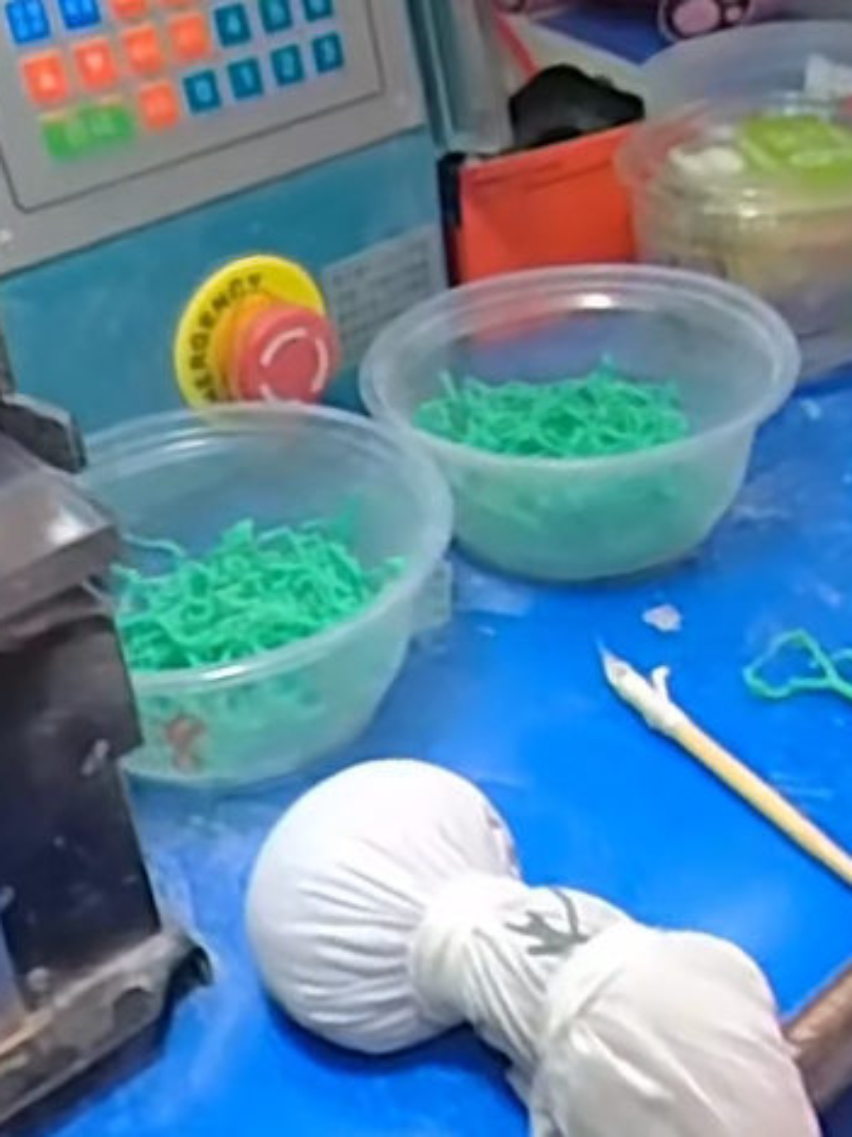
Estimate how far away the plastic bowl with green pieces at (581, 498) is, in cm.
50.9
